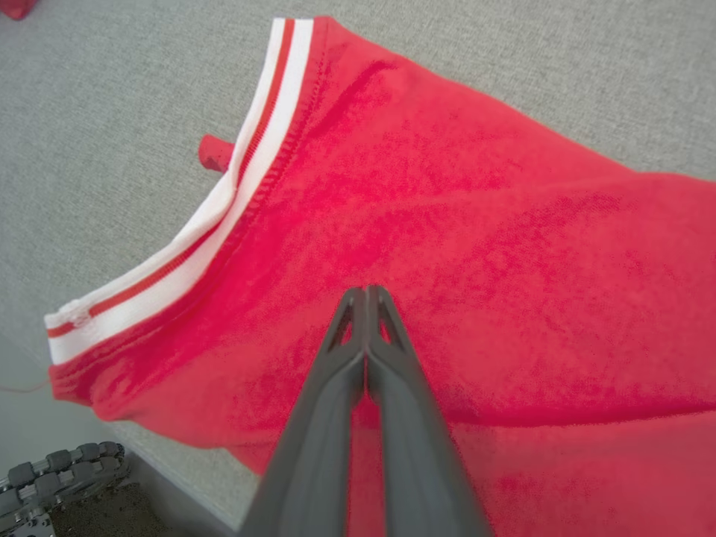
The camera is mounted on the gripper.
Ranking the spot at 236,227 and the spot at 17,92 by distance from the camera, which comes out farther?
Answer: the spot at 17,92
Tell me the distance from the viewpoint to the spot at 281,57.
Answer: 5.6 in
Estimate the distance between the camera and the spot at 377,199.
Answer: 5.7 in
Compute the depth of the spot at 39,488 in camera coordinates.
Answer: 14.2 in
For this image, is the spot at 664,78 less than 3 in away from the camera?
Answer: nope
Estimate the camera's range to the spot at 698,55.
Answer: 6.0 in
